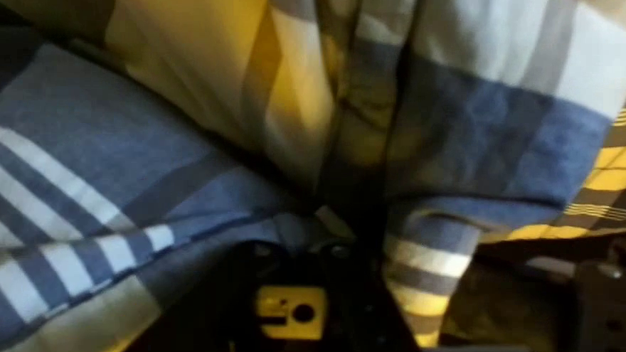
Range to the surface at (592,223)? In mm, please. 1146 millimeters
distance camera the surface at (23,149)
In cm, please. 12.2 centimeters
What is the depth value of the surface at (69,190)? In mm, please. 118 millimeters
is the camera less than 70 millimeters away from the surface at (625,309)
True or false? False
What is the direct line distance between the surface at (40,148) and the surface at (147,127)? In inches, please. 1.0 inches
